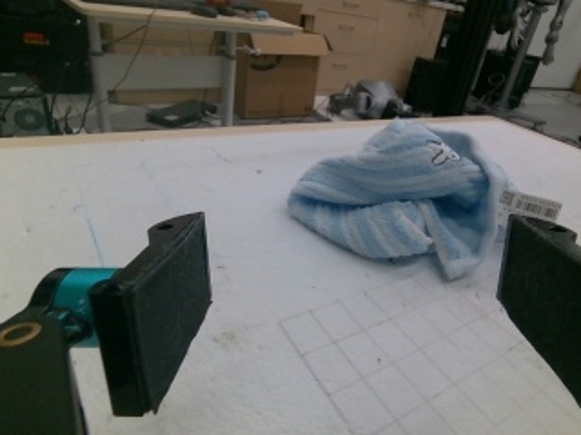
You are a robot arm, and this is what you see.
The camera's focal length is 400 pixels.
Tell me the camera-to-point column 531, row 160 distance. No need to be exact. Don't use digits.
twenty inches
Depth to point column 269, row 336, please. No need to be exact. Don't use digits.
eight inches
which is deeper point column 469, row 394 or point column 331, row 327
point column 331, row 327
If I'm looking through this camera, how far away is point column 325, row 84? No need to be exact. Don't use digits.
one hundred fifteen inches
